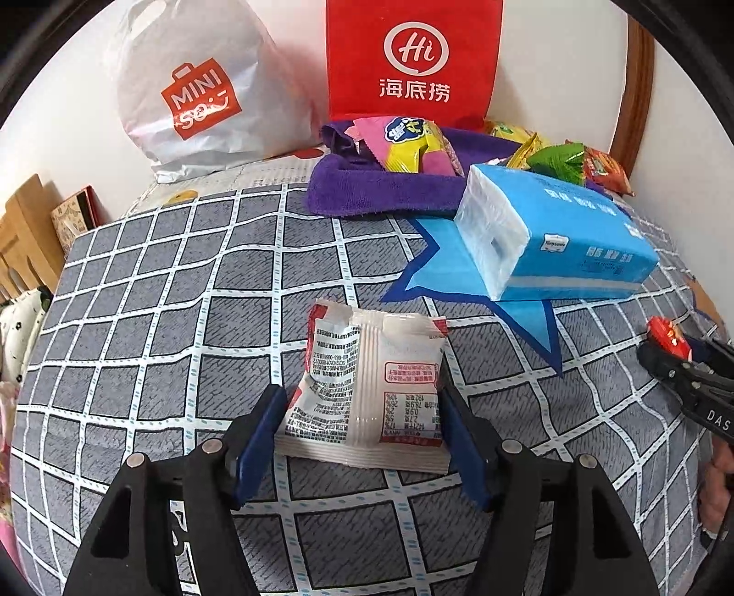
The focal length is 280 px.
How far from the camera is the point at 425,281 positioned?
16.5cm

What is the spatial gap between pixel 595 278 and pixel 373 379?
0.546 ft

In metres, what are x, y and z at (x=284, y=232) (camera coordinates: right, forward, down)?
(-0.057, 0.193, -0.063)

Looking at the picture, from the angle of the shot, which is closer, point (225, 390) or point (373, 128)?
point (225, 390)

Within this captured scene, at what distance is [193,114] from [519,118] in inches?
21.98

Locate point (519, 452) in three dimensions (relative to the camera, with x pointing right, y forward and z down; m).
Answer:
(0.046, 0.067, 0.039)

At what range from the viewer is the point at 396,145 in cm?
19.3

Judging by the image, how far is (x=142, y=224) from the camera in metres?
0.196

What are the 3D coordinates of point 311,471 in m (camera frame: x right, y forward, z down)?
(-0.020, 0.097, 0.059)

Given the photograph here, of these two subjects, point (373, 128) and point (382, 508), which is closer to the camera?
point (382, 508)

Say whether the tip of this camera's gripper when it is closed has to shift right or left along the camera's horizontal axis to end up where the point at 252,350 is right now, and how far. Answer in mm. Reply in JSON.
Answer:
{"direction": "left", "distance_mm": 55}

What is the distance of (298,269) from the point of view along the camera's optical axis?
0.563ft

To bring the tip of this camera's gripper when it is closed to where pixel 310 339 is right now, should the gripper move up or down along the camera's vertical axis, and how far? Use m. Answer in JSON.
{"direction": "up", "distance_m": 0.026}

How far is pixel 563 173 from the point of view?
7.96 inches

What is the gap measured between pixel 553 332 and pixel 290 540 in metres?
0.175

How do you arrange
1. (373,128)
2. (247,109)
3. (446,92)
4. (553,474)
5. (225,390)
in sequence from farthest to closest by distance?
(446,92) > (247,109) > (373,128) > (225,390) > (553,474)

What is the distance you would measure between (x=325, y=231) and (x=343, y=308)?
0.309ft

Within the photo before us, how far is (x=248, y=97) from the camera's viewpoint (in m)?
0.232

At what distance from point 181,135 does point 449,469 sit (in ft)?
1.367

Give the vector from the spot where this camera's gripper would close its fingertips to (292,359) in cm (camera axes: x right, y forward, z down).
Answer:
(-3.3, 0.2, -1.5)

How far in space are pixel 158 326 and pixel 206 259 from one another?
6.2 centimetres

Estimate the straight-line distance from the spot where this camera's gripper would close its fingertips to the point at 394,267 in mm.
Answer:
80

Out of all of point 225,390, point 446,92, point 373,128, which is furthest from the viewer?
point 446,92

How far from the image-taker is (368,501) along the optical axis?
8.9 cm

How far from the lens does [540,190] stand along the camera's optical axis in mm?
139

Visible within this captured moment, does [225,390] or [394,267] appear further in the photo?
[394,267]

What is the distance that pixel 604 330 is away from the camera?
145 millimetres
